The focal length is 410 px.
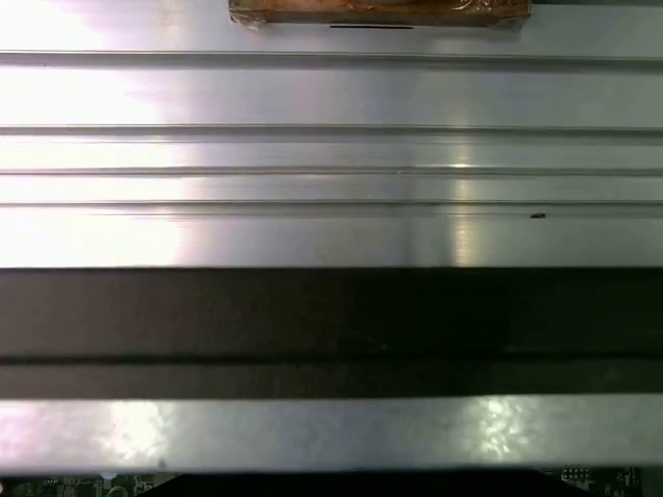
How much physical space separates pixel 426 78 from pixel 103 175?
0.592 feet

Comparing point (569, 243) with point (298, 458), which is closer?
point (298, 458)

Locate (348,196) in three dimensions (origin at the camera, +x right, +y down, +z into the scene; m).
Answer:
(0.010, -0.030, 0.222)

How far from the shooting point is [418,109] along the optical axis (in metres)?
0.22

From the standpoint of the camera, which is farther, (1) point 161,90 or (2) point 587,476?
(1) point 161,90

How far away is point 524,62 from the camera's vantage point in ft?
0.72

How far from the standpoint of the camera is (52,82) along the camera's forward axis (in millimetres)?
214

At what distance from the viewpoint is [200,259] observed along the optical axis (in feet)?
0.72

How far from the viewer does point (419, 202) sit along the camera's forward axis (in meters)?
0.22

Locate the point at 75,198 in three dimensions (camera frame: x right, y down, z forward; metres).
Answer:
(-0.135, -0.029, 0.217)

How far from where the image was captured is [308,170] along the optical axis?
221 millimetres

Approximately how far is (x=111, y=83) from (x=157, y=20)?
0.04 metres

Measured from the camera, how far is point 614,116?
0.731 ft

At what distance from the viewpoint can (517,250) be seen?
22.5 centimetres

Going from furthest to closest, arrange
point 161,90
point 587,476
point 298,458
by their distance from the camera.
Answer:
point 161,90 > point 587,476 > point 298,458

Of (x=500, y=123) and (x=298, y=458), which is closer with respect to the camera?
(x=298, y=458)

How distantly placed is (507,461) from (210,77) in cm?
21.4

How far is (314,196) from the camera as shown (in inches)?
8.70

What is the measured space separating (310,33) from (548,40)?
129mm

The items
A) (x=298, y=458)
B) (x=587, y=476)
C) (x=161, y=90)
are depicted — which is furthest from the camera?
(x=161, y=90)

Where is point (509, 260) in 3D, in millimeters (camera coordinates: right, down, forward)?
(98, 4, 224)

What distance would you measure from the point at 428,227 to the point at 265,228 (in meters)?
0.09

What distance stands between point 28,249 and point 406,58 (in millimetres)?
226
